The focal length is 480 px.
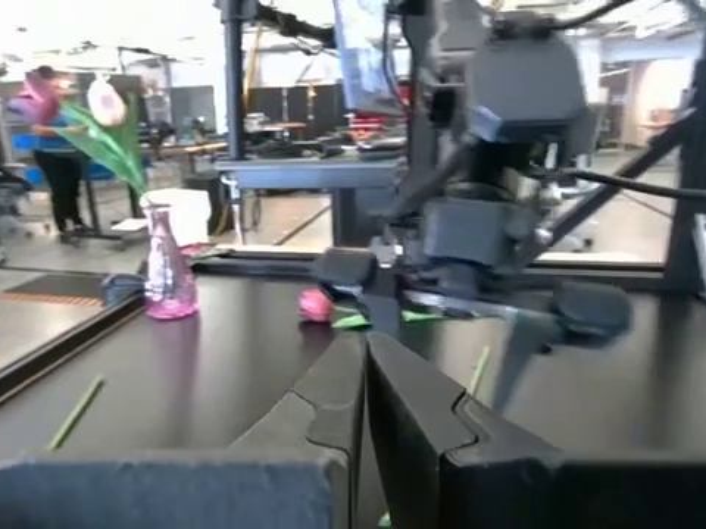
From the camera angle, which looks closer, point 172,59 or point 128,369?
point 128,369

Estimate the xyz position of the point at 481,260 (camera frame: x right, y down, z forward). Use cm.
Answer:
(6.7, -0.2, 25.5)

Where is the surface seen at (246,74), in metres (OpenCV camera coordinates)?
(-0.263, -0.467, 1.153)

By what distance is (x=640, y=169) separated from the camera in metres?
0.639

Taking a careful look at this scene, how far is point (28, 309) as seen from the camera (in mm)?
2828

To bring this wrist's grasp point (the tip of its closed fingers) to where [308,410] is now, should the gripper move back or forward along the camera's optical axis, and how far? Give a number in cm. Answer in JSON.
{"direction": "back", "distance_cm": 4.2}

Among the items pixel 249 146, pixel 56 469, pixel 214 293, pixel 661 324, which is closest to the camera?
pixel 56 469

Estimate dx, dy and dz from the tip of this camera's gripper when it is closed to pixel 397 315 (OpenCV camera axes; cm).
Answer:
(2.4, 1.1, 18.5)

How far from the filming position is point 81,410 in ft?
1.347

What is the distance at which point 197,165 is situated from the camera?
4796 millimetres

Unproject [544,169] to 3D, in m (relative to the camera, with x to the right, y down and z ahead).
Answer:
(0.108, -0.054, 0.276)

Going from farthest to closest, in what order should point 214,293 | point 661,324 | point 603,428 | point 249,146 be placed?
point 249,146 > point 214,293 > point 661,324 > point 603,428

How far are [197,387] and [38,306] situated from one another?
302.6 cm

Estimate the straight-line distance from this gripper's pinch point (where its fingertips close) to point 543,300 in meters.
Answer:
0.211

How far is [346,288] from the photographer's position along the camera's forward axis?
0.301 meters

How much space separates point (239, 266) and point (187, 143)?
14.699 ft

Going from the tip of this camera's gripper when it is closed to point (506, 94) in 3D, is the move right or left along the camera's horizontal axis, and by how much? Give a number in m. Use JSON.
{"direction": "right", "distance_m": 0.076}

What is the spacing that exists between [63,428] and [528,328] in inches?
14.65

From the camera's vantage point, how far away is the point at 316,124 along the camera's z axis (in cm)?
479.0

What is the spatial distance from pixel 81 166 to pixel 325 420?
15.591ft

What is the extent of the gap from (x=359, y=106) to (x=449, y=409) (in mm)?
1089

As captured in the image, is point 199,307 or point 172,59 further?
point 172,59

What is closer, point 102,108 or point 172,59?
point 102,108

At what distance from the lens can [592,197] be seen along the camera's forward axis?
0.663m

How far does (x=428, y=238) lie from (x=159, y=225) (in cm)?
43.6

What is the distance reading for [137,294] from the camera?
0.645 meters

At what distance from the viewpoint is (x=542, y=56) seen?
25.7 centimetres
